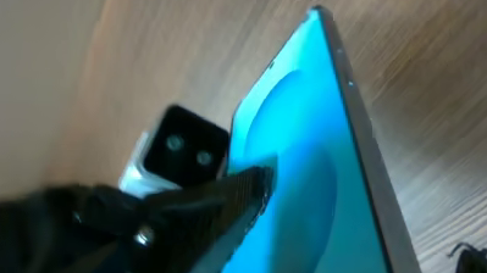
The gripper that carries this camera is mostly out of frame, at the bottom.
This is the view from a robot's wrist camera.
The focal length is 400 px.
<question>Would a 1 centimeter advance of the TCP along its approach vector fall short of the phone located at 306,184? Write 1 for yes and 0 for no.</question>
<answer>1</answer>
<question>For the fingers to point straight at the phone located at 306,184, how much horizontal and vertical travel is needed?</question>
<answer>0.5 centimeters to the right, 0.9 centimeters up</answer>
